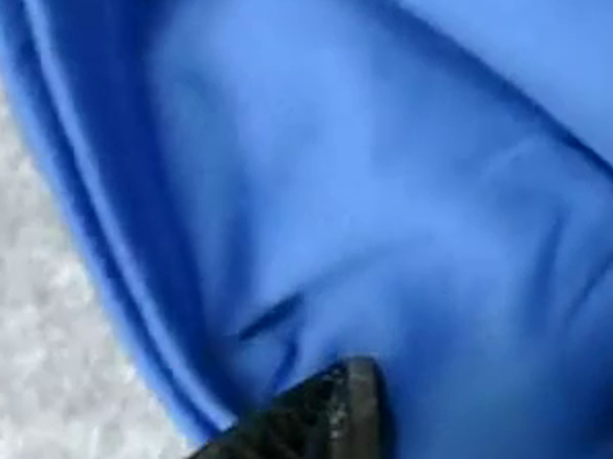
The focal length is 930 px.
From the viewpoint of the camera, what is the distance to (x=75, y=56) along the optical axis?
109 mm

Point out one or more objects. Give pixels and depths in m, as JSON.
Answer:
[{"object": "shirt", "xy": [459, 163], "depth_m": 0.116}]

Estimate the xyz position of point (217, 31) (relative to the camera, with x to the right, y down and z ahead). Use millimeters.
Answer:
(-11, -24, 115)

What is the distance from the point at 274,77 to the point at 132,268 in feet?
0.09

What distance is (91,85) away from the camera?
11.0 centimetres

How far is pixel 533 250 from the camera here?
0.12 meters

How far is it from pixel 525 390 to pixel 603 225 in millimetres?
24

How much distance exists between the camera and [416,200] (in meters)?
0.12

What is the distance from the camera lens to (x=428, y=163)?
0.12 m

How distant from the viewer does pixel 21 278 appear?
0.407 ft

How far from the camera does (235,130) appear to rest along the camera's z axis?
117mm

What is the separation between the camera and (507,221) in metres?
0.12

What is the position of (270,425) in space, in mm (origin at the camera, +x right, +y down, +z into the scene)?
(-4, 23, 110)

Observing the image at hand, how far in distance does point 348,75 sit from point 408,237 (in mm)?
22
